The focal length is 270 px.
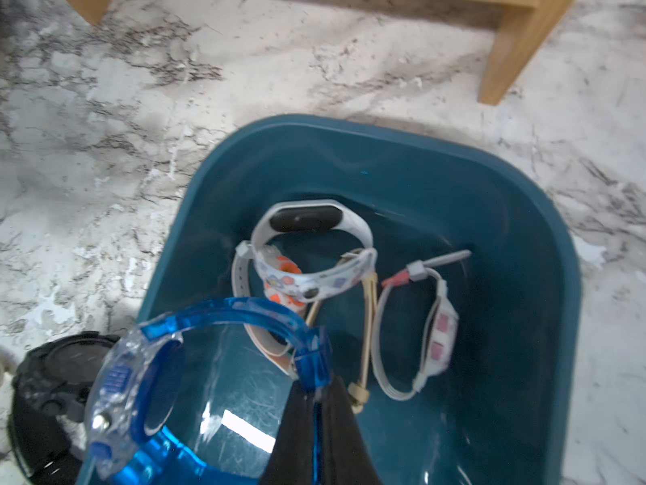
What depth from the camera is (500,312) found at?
0.456 feet

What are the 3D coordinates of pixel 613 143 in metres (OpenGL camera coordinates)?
(0.175, 0.056, -0.173)

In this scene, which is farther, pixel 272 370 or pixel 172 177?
pixel 172 177

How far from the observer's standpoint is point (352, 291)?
6.68 inches

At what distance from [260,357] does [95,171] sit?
19.7 centimetres

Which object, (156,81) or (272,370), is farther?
(156,81)

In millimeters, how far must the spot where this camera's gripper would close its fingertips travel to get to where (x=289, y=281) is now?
50

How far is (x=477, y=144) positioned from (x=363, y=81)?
89mm

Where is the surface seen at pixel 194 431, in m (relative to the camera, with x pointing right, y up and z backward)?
(-0.080, -0.109, -0.164)

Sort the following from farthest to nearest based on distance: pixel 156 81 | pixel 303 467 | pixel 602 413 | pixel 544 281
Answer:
pixel 156 81 > pixel 602 413 > pixel 544 281 > pixel 303 467

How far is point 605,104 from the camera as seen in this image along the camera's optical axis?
17.8 centimetres

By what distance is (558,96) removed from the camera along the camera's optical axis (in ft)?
0.597

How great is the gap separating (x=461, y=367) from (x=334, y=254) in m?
0.091

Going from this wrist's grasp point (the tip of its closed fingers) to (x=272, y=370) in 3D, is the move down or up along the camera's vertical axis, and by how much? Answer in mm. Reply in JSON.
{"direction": "down", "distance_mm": 24}

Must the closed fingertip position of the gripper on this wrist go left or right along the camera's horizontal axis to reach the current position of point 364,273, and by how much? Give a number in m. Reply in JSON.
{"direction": "right", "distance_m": 0.026}

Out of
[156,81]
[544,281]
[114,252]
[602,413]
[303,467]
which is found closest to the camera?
[303,467]

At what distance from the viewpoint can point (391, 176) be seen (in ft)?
0.466

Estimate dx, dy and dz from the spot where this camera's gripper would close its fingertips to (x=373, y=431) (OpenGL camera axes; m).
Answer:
(0.033, -0.049, -0.060)

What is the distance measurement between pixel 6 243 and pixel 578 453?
41.1 cm

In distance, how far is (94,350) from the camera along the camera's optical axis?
16.1 centimetres

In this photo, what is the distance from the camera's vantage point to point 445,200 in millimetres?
143

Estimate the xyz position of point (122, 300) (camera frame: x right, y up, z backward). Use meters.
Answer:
(-0.147, -0.039, -0.190)

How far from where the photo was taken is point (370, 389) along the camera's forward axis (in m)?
0.160

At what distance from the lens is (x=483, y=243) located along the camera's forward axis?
0.149m

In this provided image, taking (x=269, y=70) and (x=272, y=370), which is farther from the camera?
(x=269, y=70)

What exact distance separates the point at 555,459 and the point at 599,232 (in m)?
0.129

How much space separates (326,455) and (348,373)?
11.0 cm
